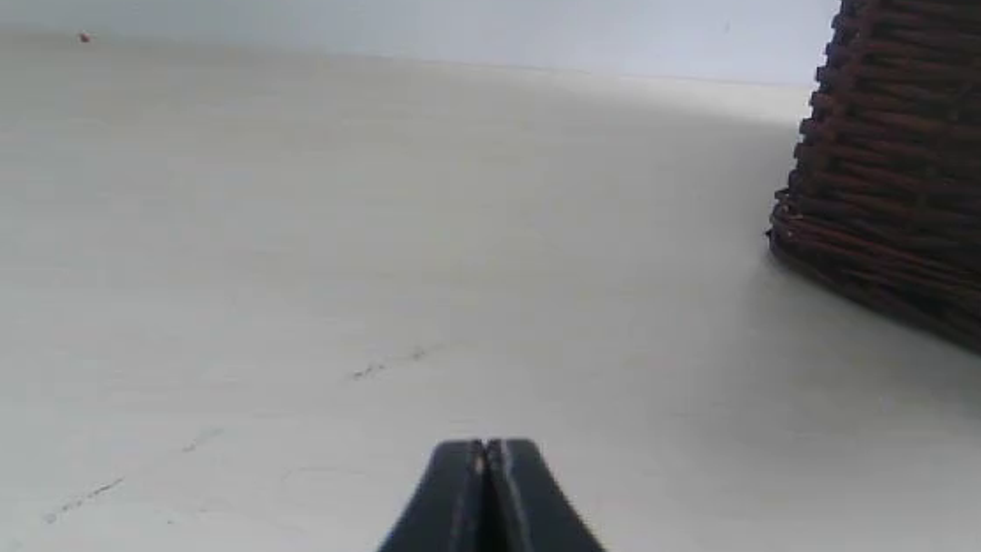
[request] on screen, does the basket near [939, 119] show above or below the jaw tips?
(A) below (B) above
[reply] B
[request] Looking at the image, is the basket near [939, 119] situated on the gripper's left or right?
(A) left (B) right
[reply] B
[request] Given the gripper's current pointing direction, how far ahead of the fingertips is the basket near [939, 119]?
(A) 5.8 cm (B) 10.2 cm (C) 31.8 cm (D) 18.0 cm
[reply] C
